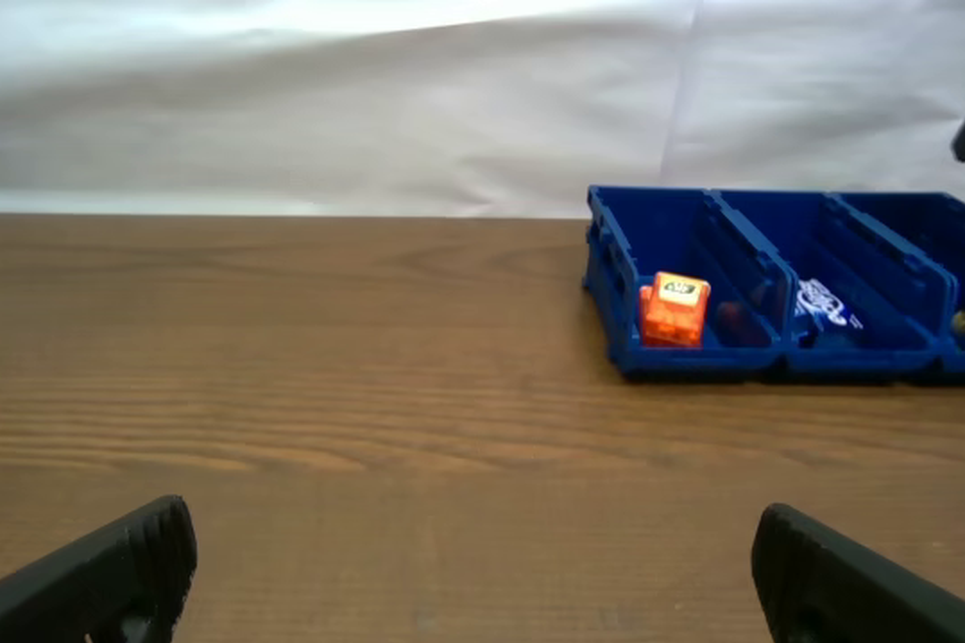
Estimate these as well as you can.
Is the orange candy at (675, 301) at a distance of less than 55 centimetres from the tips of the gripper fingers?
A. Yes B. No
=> A
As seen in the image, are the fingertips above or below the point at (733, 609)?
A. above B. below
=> A
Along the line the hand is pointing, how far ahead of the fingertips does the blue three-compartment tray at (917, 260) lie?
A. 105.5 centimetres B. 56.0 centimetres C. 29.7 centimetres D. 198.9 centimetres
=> C
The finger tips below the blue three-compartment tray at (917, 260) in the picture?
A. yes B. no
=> A
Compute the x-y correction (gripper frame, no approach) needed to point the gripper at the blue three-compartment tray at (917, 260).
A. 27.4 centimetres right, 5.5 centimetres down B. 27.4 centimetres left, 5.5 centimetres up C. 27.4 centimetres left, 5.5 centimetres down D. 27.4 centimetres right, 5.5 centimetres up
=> A
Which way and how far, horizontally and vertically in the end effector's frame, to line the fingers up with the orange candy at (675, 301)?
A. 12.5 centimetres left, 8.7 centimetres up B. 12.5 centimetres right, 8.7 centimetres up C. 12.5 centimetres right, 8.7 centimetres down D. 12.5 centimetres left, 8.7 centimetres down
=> C
